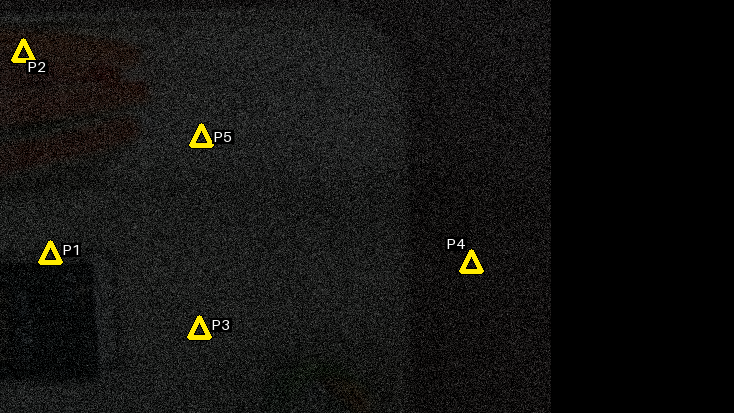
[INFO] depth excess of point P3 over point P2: 64 mm.
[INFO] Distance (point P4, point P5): 132 mm.
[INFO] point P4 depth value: 350 mm.
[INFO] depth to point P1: 378 mm.
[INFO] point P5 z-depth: 360 mm.
